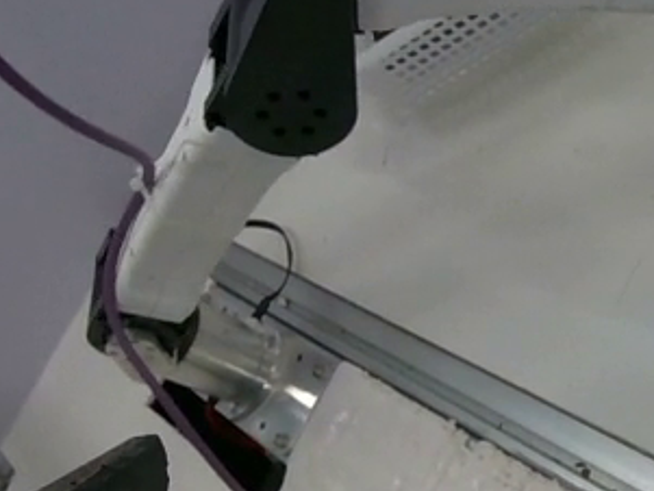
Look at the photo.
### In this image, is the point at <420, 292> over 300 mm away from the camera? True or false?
true

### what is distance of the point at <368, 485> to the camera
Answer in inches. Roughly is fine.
about 22 in

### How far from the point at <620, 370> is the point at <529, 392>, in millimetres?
about 62 mm

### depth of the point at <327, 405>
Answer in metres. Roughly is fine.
about 0.63 m

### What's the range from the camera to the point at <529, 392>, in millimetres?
about 519 mm

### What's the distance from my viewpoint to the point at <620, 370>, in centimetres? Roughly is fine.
about 48 cm

